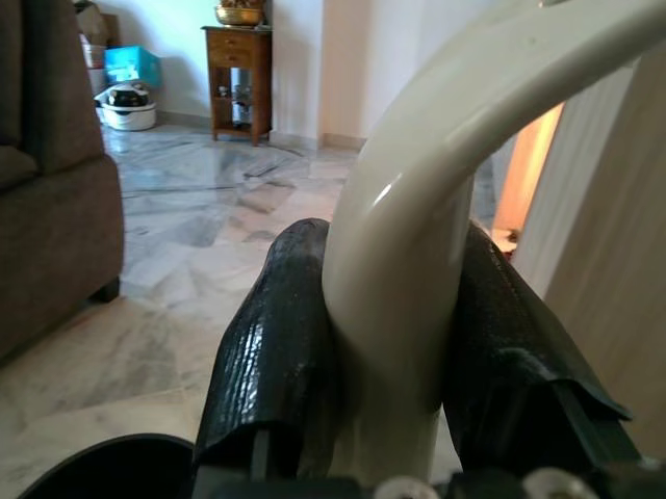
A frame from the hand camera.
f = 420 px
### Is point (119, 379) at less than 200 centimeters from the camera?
Yes.

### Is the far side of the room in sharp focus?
No, the far side of the room looks soft and slightly blurry.

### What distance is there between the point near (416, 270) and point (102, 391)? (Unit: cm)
113.6

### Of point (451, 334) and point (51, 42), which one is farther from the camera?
point (51, 42)

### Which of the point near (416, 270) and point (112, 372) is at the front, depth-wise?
point near (416, 270)

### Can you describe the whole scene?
A robot or hand-held gripper with dark fingers is around a smooth, curved, cream-colored object in the foreground. Behind it is a room with a shiny marble-patterned floor, part of a brown upholstered seat on the left, and a small wooden cabinet with a gold-colored bowl-like item on top. Some containers and a bright blue item sit in the far left corner, and a warm orange glow shows on the right.

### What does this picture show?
It shows a glossy, curved cream-colored object between two black gripper fingers, with a marble-floored room behind it.

